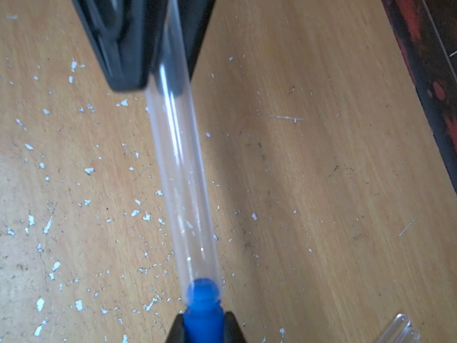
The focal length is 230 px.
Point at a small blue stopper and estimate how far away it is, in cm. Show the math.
Location: (205, 333)
Edges: (183, 316), (224, 316)
Apparent size = 224 - 183 = 41 px
True size ≈ 1.5 cm
Distance = focal length × true size / apparent size = 230 × 1.5 / 41 = 8.4 cm
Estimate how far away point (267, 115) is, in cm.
30.1
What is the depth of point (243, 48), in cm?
31.0
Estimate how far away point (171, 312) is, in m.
0.22
